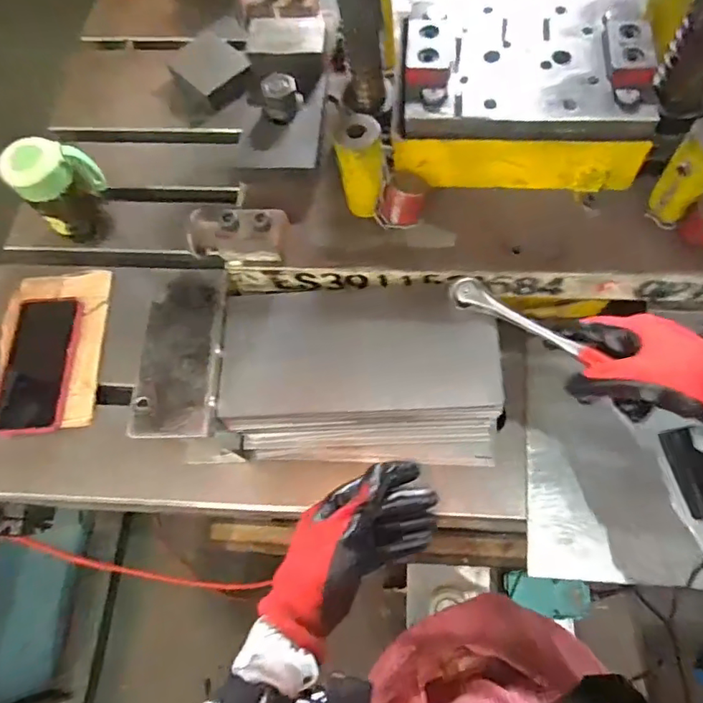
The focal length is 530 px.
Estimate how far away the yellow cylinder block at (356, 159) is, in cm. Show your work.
Edge pixels: (353, 113), (369, 219)
Real span: about 9.9 cm
Span in the image = sqrt((369 - 353)^2 + (219 - 113)^2) = 107 px
Depth = focal length * real span / span in the image = 530 * 9.9 / 107 = 49.0 cm
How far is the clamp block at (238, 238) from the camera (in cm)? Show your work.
Edge pixels: (187, 231), (284, 237)
Real span: about 9.2 cm
Span in the image = sqrt((284 - 187)^2 + (237 - 231)^2) = 97 px
Depth = focal length * real span / span in the image = 530 * 9.2 / 97 = 50.3 cm
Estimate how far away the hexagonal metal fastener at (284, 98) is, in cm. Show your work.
Edge pixels: (281, 73), (281, 125)
Real span: about 5.4 cm
Span in the image = 125 - 73 = 52 px
Depth = focal length * real span / span in the image = 530 * 5.4 / 52 = 55.0 cm
